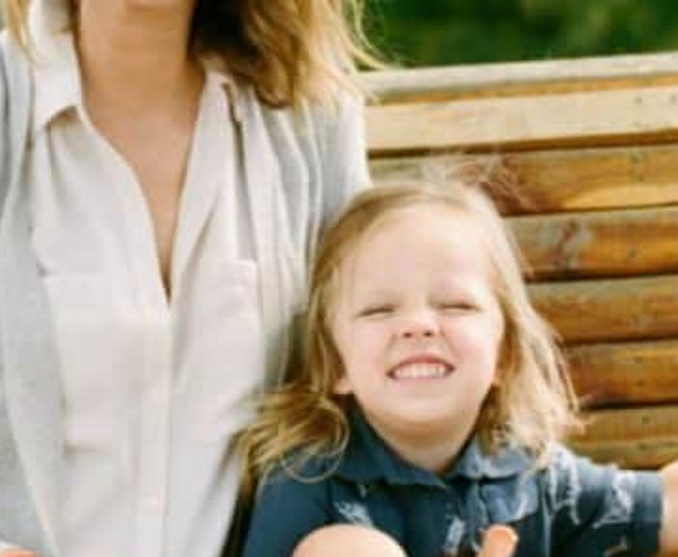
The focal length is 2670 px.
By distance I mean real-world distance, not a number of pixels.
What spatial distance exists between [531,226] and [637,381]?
0.25 meters

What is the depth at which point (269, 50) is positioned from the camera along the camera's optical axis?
333cm

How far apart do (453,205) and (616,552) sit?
19.5 inches

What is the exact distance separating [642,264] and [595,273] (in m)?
0.06

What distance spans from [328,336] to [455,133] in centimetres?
53

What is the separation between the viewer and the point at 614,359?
3.60 meters

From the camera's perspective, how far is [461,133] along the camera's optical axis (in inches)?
142

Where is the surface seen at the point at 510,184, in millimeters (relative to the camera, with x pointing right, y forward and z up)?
(230, 3607, 126)

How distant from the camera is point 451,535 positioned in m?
3.15

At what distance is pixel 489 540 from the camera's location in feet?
10.3

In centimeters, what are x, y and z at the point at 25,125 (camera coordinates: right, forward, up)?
(-37, 317, 18)

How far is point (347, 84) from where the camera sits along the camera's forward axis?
3377 mm

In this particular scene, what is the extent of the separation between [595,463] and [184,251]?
0.72 meters

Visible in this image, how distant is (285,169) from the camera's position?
334 centimetres

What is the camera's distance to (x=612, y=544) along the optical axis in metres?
3.36

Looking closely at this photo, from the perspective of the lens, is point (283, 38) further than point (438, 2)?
No

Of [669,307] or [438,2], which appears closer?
[669,307]

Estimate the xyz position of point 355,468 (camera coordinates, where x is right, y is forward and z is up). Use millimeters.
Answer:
(19, 3121, -222)

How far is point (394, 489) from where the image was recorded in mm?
3156

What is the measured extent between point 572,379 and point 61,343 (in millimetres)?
806

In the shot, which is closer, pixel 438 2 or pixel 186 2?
pixel 186 2
